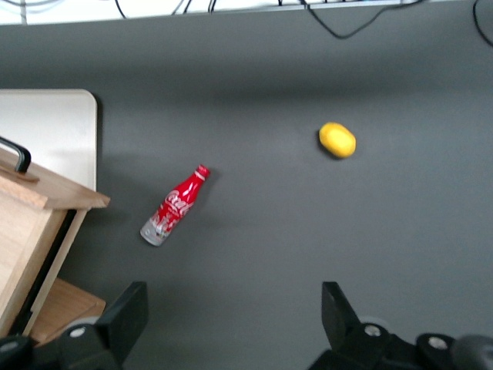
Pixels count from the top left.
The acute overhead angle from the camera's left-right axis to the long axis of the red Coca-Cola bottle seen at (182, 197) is 51 deg.
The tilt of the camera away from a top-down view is 2 deg.
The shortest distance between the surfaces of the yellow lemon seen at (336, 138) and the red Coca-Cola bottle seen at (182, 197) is 24 centimeters.
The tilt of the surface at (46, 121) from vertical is 90 deg.
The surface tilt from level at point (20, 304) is 79 deg.
